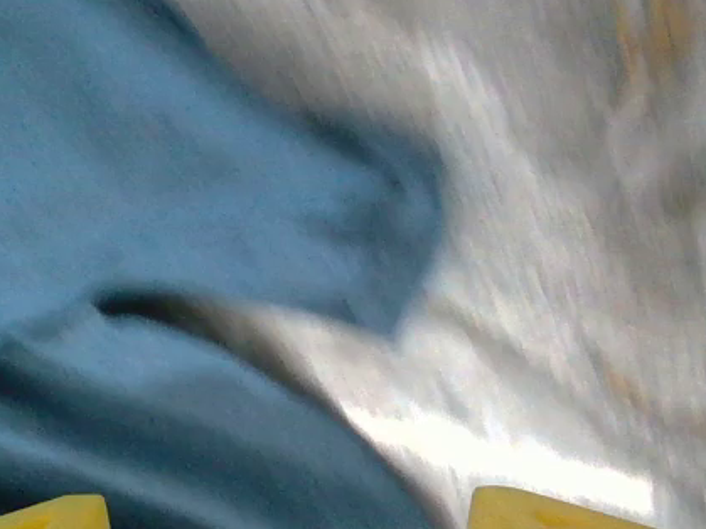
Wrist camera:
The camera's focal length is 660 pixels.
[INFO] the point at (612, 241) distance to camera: 13.7 cm.
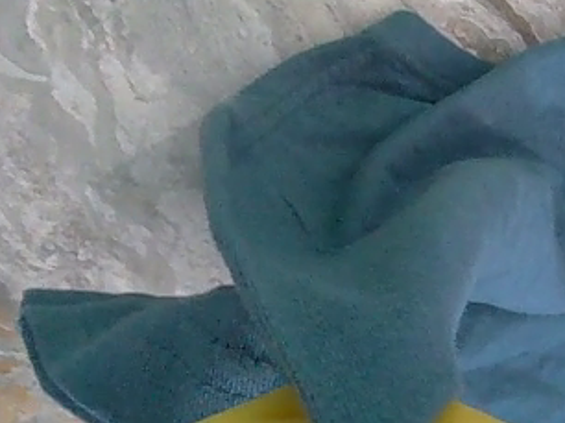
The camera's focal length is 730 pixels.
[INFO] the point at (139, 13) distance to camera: 29.0 cm.
